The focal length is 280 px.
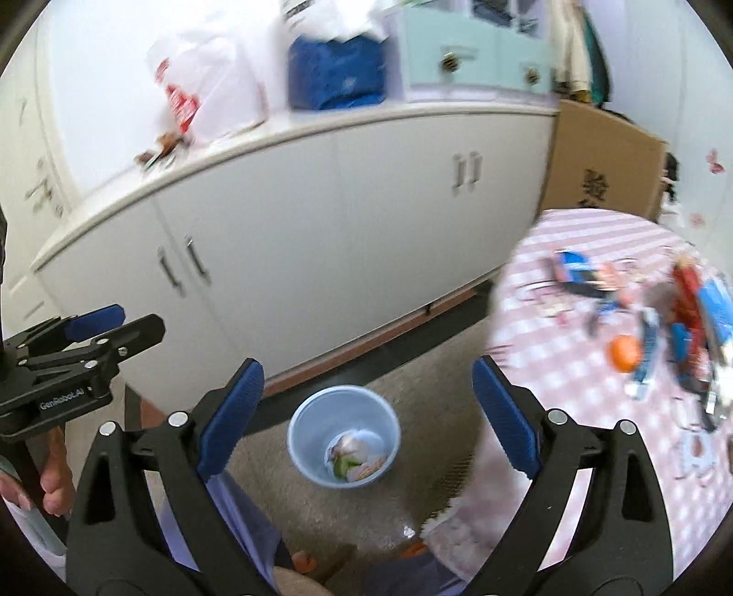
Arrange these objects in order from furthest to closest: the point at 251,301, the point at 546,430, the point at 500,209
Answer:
the point at 500,209, the point at 251,301, the point at 546,430

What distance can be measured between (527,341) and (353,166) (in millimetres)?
521

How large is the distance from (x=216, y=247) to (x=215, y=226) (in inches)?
1.89

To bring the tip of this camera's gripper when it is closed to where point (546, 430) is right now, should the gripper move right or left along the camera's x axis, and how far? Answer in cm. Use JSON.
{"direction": "right", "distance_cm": 5.2}

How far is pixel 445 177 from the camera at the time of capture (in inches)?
28.38

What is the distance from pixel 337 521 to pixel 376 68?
1239mm

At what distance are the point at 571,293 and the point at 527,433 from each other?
19.6 centimetres

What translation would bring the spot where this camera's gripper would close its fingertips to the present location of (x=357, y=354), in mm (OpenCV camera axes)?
(-42, 224, 869)

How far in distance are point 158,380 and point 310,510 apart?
1.910ft

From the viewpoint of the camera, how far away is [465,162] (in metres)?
0.720

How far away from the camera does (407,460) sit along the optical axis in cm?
70.0

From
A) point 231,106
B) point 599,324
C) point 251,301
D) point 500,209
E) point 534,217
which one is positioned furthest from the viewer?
point 534,217

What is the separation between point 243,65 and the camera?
449 mm

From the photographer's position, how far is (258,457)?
28.30 inches

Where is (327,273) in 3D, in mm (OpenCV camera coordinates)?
(-105, -24, 726)

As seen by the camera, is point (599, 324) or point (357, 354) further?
point (357, 354)

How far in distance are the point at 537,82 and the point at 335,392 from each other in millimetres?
1268

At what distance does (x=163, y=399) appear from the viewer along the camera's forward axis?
26.82 inches

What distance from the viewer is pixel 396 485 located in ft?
2.114

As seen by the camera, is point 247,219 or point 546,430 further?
point 247,219

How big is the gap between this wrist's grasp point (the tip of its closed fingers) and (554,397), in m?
0.124

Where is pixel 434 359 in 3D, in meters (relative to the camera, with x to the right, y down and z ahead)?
(0.235, 0.272, 0.955)

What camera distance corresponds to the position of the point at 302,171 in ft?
1.750

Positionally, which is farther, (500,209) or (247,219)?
(500,209)

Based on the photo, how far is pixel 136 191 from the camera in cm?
37.7

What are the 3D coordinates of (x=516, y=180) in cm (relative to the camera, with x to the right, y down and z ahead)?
(53.0, -36.5, 87.1)

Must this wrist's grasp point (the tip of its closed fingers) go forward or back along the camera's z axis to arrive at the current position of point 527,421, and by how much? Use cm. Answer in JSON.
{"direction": "back", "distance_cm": 6.1}
